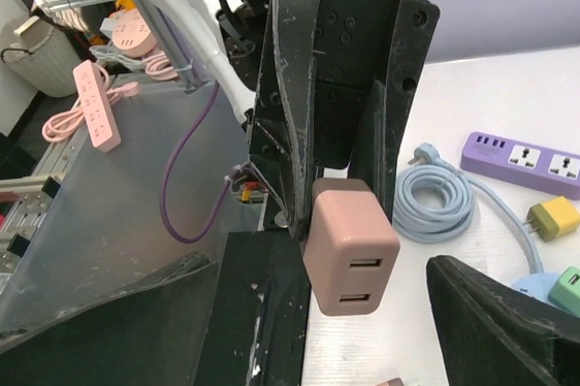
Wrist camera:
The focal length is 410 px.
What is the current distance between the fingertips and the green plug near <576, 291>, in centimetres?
I estimate 33.5 centimetres.
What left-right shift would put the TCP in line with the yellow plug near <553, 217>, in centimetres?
Roughly 26.8 centimetres right.
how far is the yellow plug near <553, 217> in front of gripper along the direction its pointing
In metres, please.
About 0.217 metres, forward only.
